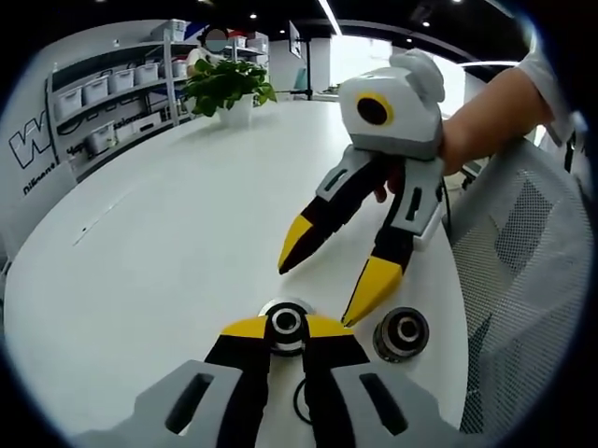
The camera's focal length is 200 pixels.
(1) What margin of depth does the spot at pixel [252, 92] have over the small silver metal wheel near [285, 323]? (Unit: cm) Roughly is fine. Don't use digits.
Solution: forty-nine centimetres
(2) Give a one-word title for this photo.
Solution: Grippers
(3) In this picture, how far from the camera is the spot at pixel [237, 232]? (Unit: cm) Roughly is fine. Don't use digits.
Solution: twenty-two centimetres
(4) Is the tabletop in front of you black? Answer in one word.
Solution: No
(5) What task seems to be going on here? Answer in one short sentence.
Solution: Two hand-held grippers are being used to handle small round metal parts on a white table.
